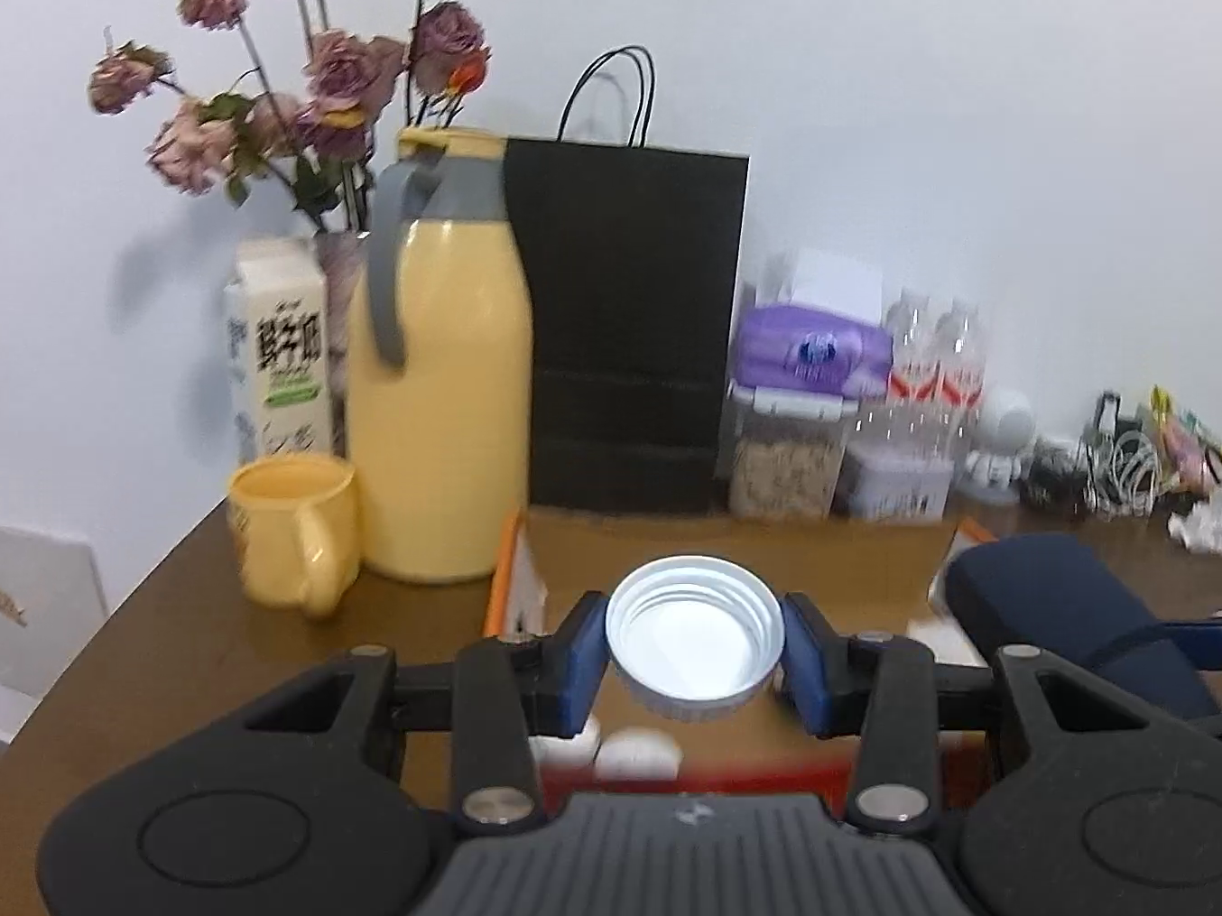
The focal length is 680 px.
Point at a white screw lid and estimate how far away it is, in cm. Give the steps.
Location: (694, 639)
Edge pixels: (611, 655), (781, 612)
Size in the image = √((781 - 611)² + (655 - 612)²) = 175 px
Physical size ≈ 3.6 cm
Distance from the camera = focal length × physical size / size in the image = 680 × 3.6 / 175 = 14.0 cm
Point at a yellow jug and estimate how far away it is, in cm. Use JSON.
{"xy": [441, 400], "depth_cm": 41.7}
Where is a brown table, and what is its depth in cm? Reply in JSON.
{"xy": [162, 634], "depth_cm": 31.9}
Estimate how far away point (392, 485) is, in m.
0.426
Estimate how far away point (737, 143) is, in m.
0.637
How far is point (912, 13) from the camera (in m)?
0.615
